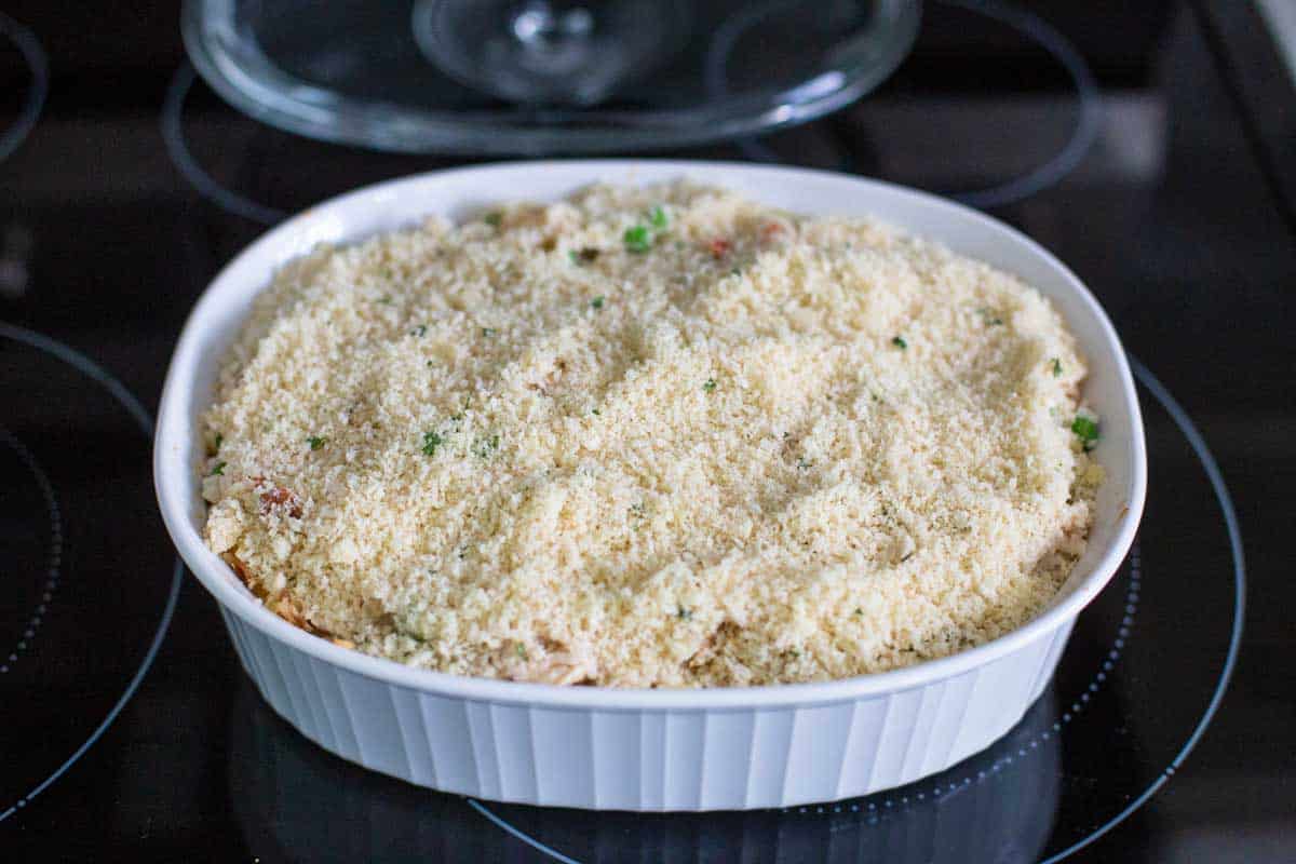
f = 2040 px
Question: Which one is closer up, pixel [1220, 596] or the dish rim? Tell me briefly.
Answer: That would be the dish rim.

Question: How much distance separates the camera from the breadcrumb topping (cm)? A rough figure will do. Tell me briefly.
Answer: The depth is 64cm.

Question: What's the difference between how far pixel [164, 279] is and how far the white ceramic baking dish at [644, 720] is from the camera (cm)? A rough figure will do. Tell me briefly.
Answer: 25cm more distance.

